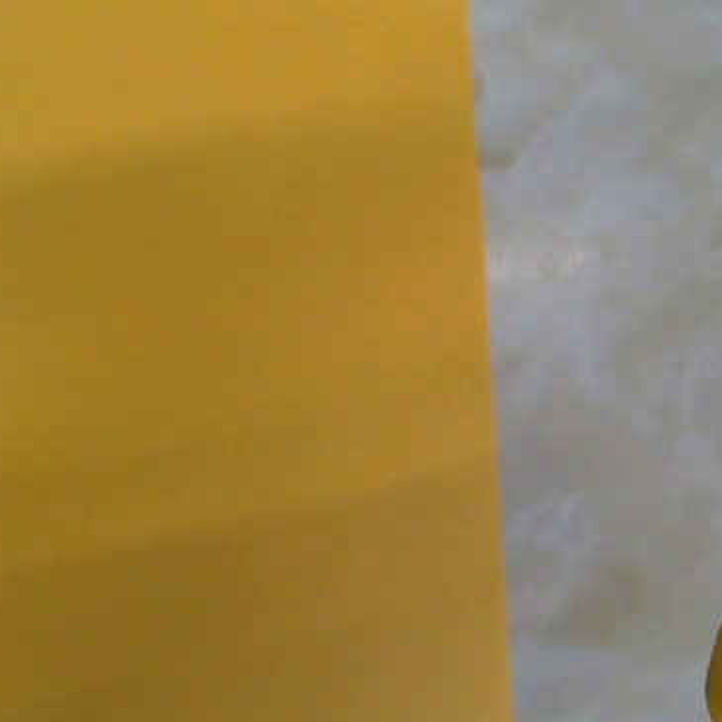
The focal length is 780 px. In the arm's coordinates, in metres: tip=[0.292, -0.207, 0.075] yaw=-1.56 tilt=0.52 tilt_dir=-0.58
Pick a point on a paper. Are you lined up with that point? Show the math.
Paper: pixel (105, 327)
Where the gripper would land: (246, 534)
Offset right in the image ≈ -0.027 m
Offset up in the image ≈ 0.040 m
Image right, in the arm's axes = (cos(yaw), sin(yaw)) = (cos(-1.56), sin(-1.56)) = (0.011, -1.000)
Image up, in the arm's axes = (-sin(yaw), cos(yaw)) = (1.000, 0.011)
Move = offset right * image right + offset up * image up = -0.027 * (0.011, -1.000) + 0.040 * (1.000, 0.011) = (0.040, 0.027) m
Goal = tip + move = (0.292, -0.207) + (0.040, 0.027) = (0.332, -0.180) m
Distance to move = sqrt(0.040^2 + 0.027^2) = 0.048 m
Lined up (within 0.02 m)? 0.048 >= 0.02, so no
